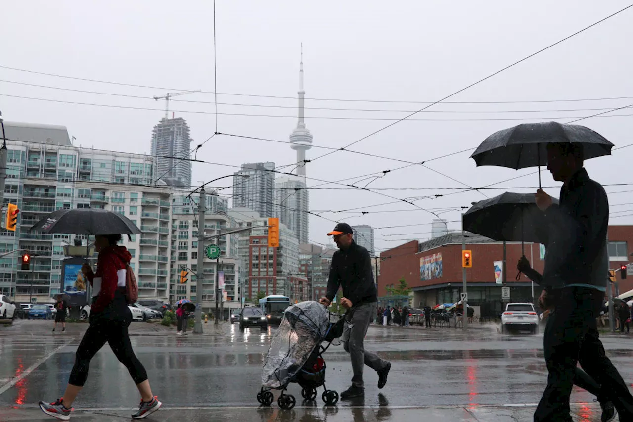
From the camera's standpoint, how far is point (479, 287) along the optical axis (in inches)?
2505

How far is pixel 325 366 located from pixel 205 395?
158cm

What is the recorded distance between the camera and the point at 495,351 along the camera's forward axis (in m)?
14.8

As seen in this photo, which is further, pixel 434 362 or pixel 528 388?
pixel 434 362

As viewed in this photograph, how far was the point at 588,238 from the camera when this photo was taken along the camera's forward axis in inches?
163

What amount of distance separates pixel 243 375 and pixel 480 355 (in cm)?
604

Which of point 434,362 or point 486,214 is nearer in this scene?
point 486,214

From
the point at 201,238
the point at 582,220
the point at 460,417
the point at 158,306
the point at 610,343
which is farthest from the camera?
the point at 158,306

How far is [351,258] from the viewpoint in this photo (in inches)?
281

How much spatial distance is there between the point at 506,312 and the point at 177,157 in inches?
787

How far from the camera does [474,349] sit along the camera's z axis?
15.5 meters

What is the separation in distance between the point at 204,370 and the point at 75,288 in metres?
26.3

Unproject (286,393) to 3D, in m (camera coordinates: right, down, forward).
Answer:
(-0.37, 2.22, 7.58)

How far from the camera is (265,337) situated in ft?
80.4

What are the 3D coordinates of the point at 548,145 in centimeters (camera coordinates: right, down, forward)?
(184, -52, 491)

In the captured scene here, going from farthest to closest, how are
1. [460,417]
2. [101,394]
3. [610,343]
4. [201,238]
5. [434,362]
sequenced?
[201,238] > [610,343] > [434,362] > [101,394] > [460,417]

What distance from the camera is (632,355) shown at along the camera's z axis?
1327cm

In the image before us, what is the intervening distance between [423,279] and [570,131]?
223ft

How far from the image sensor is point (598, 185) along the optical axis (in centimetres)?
432

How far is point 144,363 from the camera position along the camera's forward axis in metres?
11.2

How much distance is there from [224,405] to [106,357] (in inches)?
262

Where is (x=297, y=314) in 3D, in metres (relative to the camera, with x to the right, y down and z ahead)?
(-0.20, 1.10, 6.59)

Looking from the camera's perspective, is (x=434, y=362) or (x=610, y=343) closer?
(x=434, y=362)
